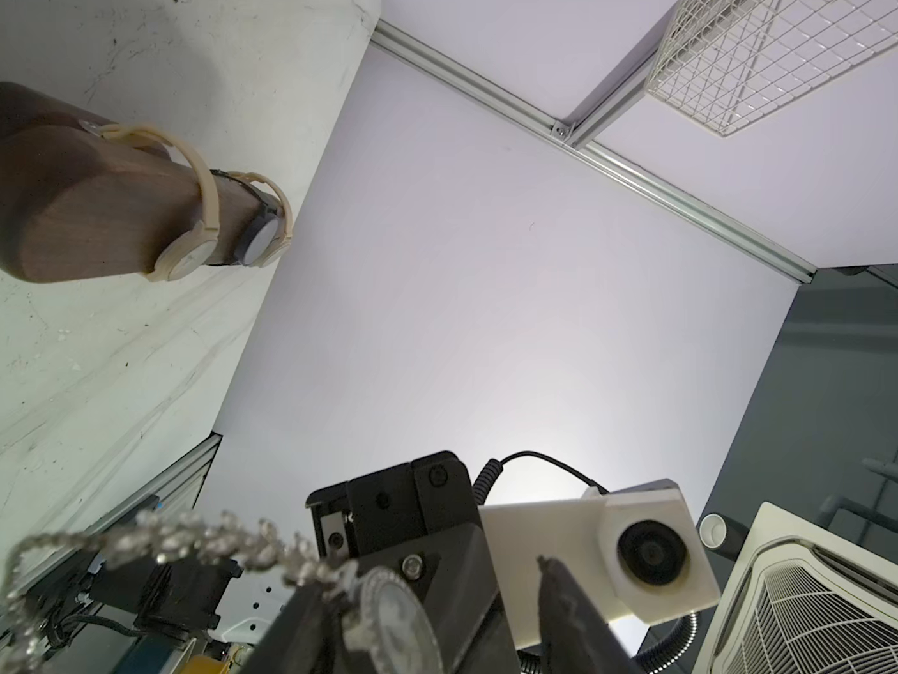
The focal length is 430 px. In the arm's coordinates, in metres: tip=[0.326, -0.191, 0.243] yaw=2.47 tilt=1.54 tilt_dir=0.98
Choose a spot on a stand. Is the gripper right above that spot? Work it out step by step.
Stand: pixel (62, 213)
Where the gripper would land: (389, 563)
Offset right in the picture: about 0.013 m, ignoring height (the point only appears left of the landing spot because of the viewpoint)
Offset up in the picture: about -0.070 m, ignoring height (the point only appears above the landing spot because of the viewpoint)
Picture right, in the arm's axes = (cos(yaw), sin(yaw)) = (cos(2.47), sin(2.47)) = (-0.783, 0.622)
Picture up, in the arm's axes = (-sin(yaw), cos(yaw)) = (-0.622, -0.783)
Move = offset right * picture right + offset up * picture up = 0.013 * (-0.783, 0.622) + (-0.070) * (-0.622, -0.783) = (0.033, 0.063) m
Target = tip + move = (0.326, -0.191) + (0.033, 0.063) = (0.359, -0.128) m
Length of the move = sqrt(0.033^2 + 0.063^2) = 0.071 m
Lined up (within 0.02 m)? 0.071 >= 0.02, so no
